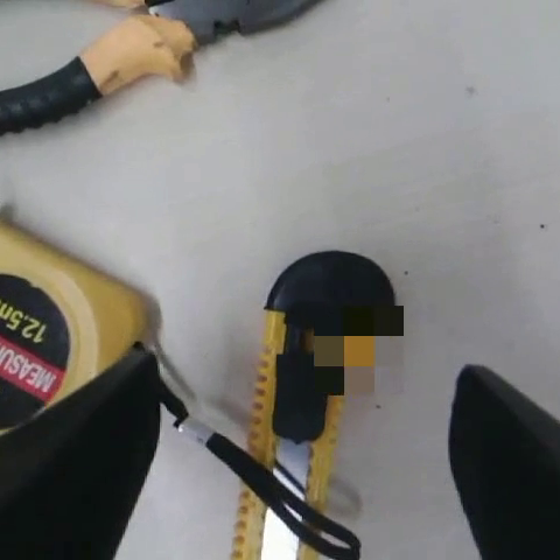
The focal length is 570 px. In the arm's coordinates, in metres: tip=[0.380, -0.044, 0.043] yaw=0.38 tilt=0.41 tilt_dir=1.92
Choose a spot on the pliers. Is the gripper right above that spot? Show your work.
Pliers: at (154, 41)
Spot straight below the gripper: (296, 384)
Error right in the image ≈ -0.043 m
Error up in the image ≈ 0.099 m
Image right, in the arm's axes = (cos(yaw), sin(yaw)) = (cos(0.38), sin(0.38)) = (0.929, 0.371)
Image up, in the arm's axes = (-sin(yaw), cos(yaw)) = (-0.371, 0.929)
Move = error right * image right + error up * image up = -0.043 * (0.929, 0.371) + 0.099 * (-0.371, 0.929) = (-0.077, 0.076) m
Target = tip + move = (0.380, -0.044) + (-0.077, 0.076) = (0.303, 0.032) m
Length of the move = sqrt((-0.077)^2 + 0.076^2) = 0.108 m
Lined up (within 0.02 m)? 0.108 >= 0.02, so no
